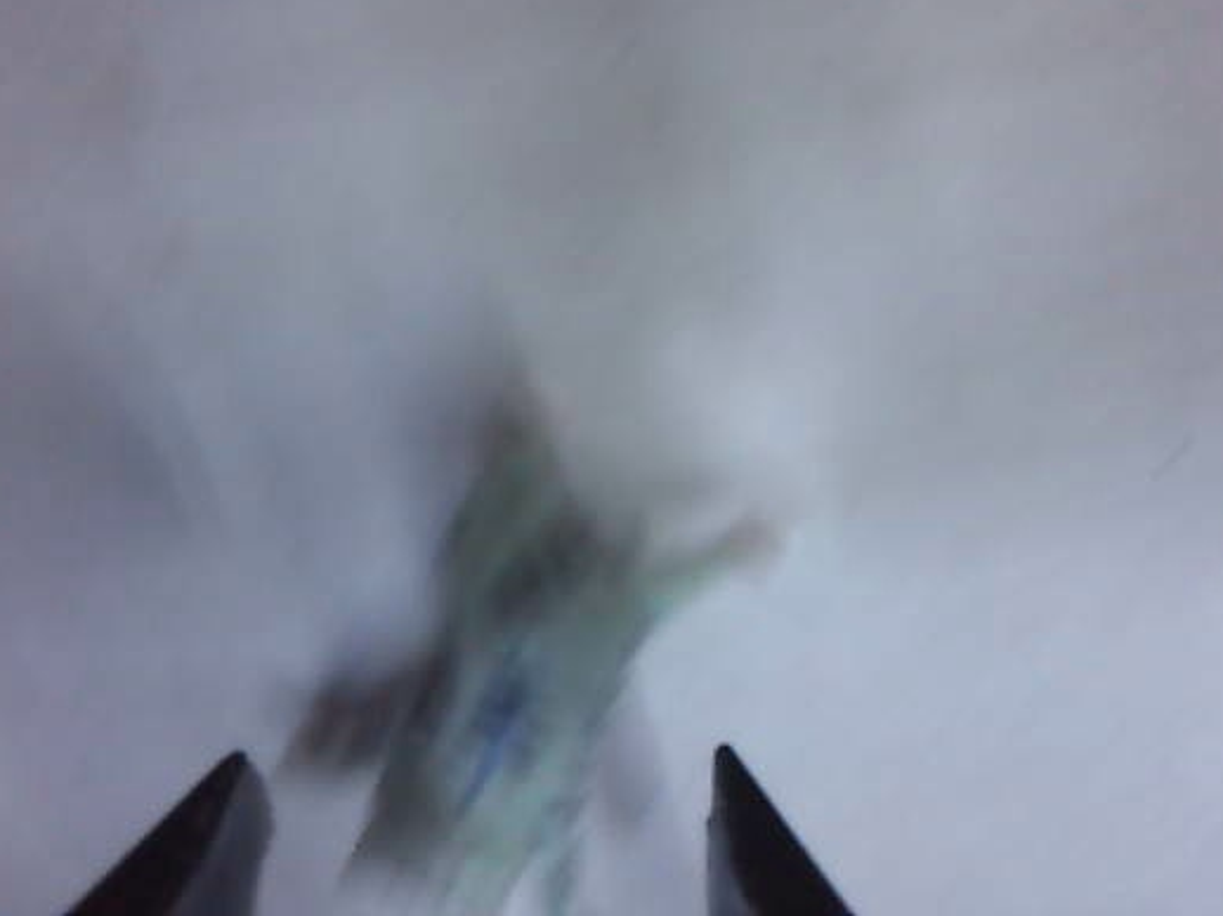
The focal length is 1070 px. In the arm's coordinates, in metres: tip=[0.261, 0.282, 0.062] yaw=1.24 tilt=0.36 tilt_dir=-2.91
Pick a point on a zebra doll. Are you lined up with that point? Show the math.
Zebra doll: pixel (534, 659)
Where the gripper would land: (576, 592)
Gap right in the picture: about -0.005 m
Gap up in the picture: about -0.009 m
Picture right, in the arm's axes = (cos(yaw), sin(yaw)) = (cos(1.24), sin(1.24)) = (0.325, 0.946)
Picture up, in the arm's axes = (-sin(yaw), cos(yaw)) = (-0.946, 0.325)
Move = gap right * picture right + gap up * picture up = -0.005 * (0.325, 0.946) + (-0.009) * (-0.946, 0.325) = (0.007, -0.008) m
Goal = tip + move = (0.261, 0.282) + (0.007, -0.008) = (0.268, 0.274) m
Length of the move = sqrt(0.007^2 + (-0.008)^2) = 0.011 m
Lined up (within 0.02 m)? 0.011 < 0.02, so yes
